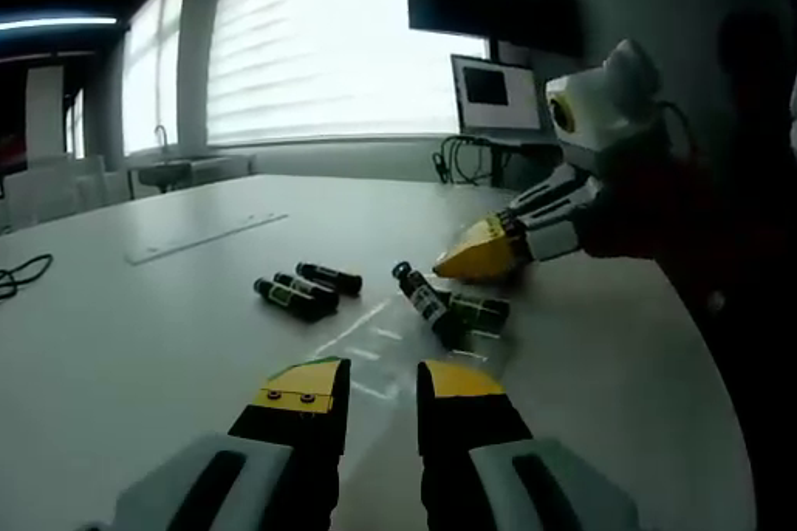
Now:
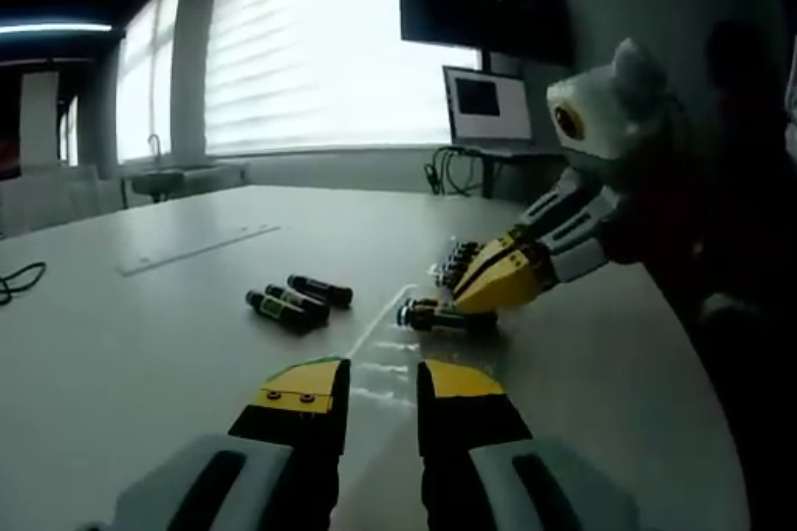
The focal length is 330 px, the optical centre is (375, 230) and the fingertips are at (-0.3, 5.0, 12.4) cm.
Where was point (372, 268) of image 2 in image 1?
[381, 256]
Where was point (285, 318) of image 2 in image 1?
[294, 305]
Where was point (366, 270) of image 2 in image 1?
[375, 257]
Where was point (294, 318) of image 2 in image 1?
[304, 305]
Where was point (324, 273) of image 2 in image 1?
[333, 260]
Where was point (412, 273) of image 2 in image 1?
[421, 261]
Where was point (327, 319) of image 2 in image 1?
[336, 307]
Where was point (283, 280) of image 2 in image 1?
[292, 268]
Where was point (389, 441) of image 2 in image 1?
[388, 423]
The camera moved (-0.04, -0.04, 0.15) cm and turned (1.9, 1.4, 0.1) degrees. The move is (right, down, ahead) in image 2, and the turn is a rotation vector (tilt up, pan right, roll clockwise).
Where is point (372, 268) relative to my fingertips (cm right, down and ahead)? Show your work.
In image 1: (381, 256)
Lens distortion: small
With the camera's turn undone = (381, 256) rotated by (-1.9, -1.4, -0.1) degrees = (373, 267)
Shift in x = 373 - 372 = 1 px, too small to triangulate
Depth by eye ~ 38.5 cm
Right of the camera = (x - centre x) * depth / focal length = (372 - 375) * 38.5 / 330 = -0.3 cm
Down from the camera = (y - centre y) * depth / focal length = (268 - 230) * 38.5 / 330 = 4.4 cm
From the fingertips = (right, down, depth) - fingertips = (-0.3, 4.4, 38.5) - (-0.3, 5.0, 12.4) = (0.0, -0.6, 26.1) cm
If I closed now, would that point be between the fingertips? no
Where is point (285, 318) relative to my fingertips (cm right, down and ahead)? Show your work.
In image 1: (294, 305)
Lens distortion: small
With the camera's turn undone = (294, 305) rotated by (-1.9, -1.4, -0.1) degrees = (285, 317)
Shift in y = 317 - 318 = -1 px, too small to triangulate
Depth by eye ~ 25.8 cm
Right of the camera ~ -7.4 cm
Down from the camera ~ 7.2 cm
From the fingertips = (right, down, depth) - fingertips = (-7.4, 7.2, 25.8) - (-0.3, 5.0, 12.4) = (-7.1, 2.2, 13.4) cm
If I closed now, would that point be between the fingertips? no
